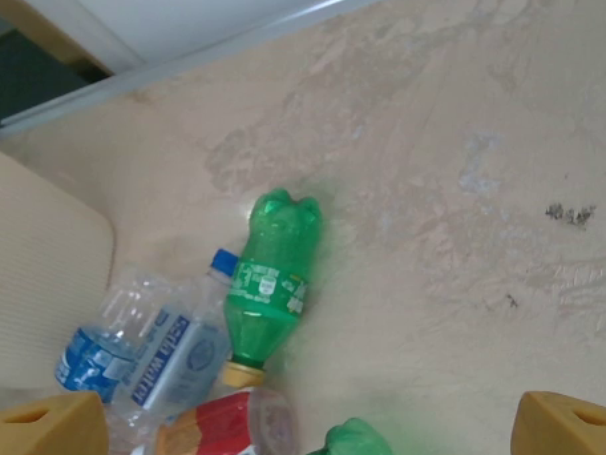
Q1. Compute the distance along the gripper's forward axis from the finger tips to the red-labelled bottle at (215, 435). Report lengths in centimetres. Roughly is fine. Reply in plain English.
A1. Along where the gripper points, the separation between its tips and the red-labelled bottle at (215, 435) is 19 centimetres.

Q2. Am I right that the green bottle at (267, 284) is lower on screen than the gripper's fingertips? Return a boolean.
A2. False.

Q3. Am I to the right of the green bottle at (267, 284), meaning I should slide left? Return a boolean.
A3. True

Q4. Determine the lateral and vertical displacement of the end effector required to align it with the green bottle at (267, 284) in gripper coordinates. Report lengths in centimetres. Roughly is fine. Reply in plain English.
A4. The sideways and vertical offset from the gripper's axis to the green bottle at (267, 284) is 3 centimetres left and 15 centimetres down.

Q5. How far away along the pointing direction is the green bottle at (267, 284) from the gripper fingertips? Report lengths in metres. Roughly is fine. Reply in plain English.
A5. Measured along the approach axis, the fingertips are short of the green bottle at (267, 284) by 0.27 metres.

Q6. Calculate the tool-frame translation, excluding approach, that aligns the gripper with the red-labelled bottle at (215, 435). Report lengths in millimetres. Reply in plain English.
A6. The alignment correction needed for the red-labelled bottle at (215, 435) in gripper coordinates is 66 millimetres left and 223 millimetres down.

